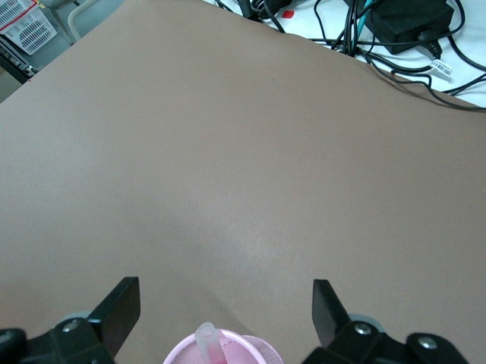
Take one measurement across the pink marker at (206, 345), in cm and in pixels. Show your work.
Real size ≈ 1.5 cm
Opposite edges: (199, 348), (219, 342)
Size in pixels = sqrt((219 - 199)^2 + (348 - 342)^2) = 21 px
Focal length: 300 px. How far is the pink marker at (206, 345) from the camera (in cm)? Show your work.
Depth = focal length * real size / size in pixels = 300 * 1.5 / 21 = 21.4 cm
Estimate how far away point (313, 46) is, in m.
0.461
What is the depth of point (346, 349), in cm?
9.0
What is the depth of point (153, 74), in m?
0.525
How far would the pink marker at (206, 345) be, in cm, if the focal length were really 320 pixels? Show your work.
Depth = focal length * real size / size in pixels = 320 * 1.5 / 21 = 22.9 cm
